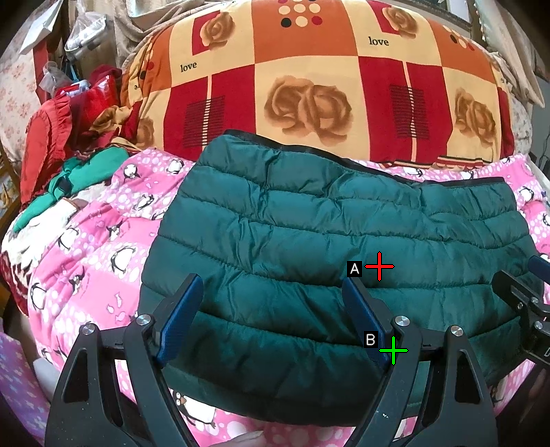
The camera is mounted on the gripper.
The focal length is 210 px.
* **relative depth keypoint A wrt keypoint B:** 2.6 inches
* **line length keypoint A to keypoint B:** 2.9 inches
